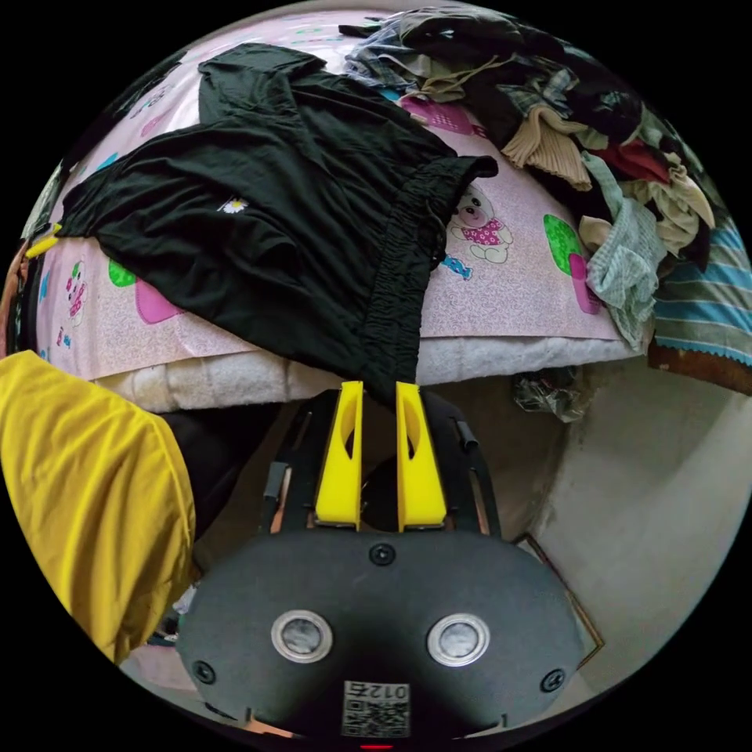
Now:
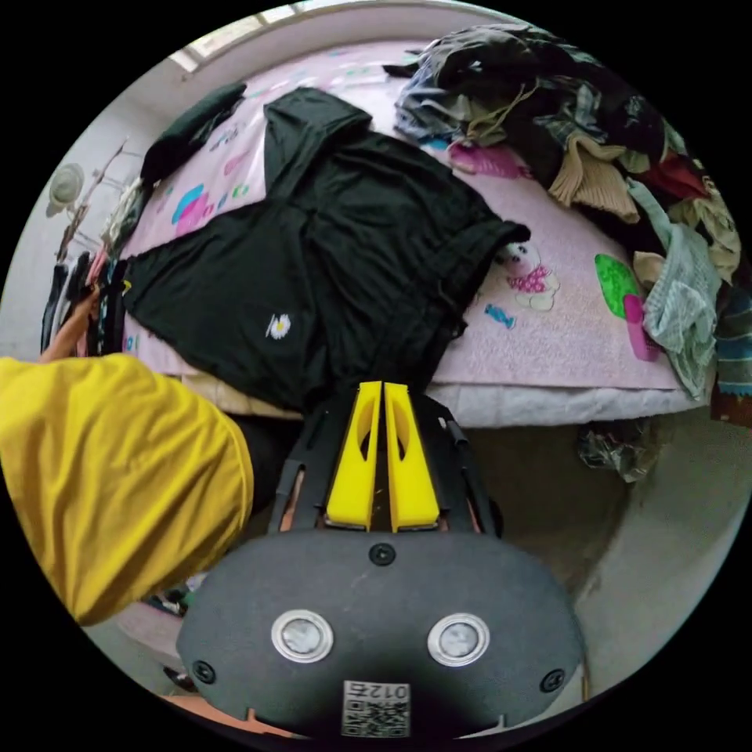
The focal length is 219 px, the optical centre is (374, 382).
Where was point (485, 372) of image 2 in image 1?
[445, 325]
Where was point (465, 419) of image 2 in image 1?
[429, 376]
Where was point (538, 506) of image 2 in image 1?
[483, 450]
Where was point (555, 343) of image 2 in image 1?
[510, 295]
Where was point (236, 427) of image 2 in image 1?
[169, 429]
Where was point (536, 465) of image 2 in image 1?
[477, 413]
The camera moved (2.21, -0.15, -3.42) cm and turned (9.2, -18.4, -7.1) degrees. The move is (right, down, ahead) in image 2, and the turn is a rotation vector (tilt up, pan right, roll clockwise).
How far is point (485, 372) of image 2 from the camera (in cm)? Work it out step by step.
Same point in image 1: (445, 325)
Lens distortion: too large to triangulate
Depth ≈ 21.4 cm
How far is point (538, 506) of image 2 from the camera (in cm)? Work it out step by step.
Same point in image 1: (483, 450)
Lens distortion: too large to triangulate
Depth ≈ 77.1 cm
